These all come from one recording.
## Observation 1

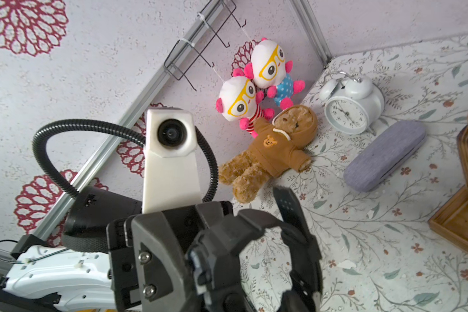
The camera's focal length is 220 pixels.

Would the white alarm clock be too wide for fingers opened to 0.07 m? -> yes
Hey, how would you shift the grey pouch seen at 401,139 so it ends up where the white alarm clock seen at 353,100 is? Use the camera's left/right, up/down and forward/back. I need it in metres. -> 0.070 left, 0.077 up and 0.032 forward
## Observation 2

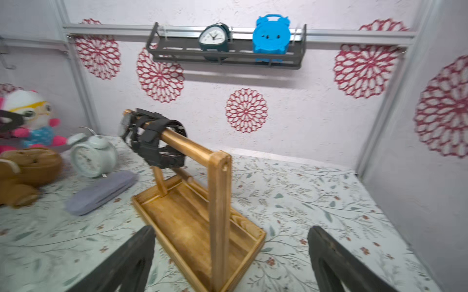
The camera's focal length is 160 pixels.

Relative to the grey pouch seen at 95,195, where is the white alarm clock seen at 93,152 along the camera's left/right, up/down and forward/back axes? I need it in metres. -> 0.064 left, 0.095 up and 0.070 forward
